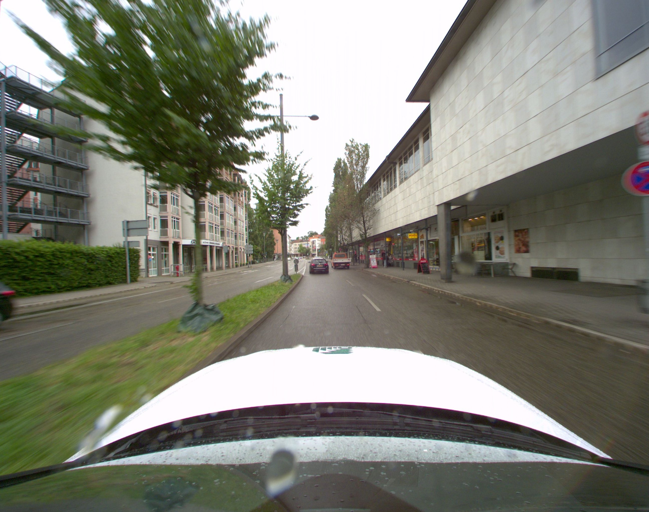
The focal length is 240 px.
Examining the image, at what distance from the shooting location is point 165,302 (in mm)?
9514

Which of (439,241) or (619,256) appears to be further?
(439,241)

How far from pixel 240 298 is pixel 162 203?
29468 mm

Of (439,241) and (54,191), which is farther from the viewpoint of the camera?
(54,191)

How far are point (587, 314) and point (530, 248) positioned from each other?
7673 millimetres

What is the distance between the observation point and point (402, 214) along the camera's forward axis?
20472mm

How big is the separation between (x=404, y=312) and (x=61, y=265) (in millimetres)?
19226

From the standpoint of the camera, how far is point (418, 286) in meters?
11.7

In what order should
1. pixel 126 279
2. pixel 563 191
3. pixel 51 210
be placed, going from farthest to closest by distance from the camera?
pixel 51 210 > pixel 126 279 > pixel 563 191

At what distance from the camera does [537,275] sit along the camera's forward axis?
11.3 m

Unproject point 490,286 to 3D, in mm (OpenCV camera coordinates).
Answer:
(6414, 1266, 9648)

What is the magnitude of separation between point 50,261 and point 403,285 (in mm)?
19378

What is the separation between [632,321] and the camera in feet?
15.1

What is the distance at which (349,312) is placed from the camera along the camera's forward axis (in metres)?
6.68

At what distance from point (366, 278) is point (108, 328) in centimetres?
1318

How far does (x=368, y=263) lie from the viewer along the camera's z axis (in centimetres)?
2795

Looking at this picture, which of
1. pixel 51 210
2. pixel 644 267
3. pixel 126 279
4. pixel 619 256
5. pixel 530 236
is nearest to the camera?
pixel 644 267

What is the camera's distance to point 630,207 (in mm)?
7993

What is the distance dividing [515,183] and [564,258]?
4.24 m

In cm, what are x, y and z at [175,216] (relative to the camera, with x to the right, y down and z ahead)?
(-1816, -442, 2863)

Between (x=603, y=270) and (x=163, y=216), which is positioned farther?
(x=163, y=216)

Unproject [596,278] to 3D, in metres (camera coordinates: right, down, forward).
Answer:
(9.91, 0.86, 8.99)

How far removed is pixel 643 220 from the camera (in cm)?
771
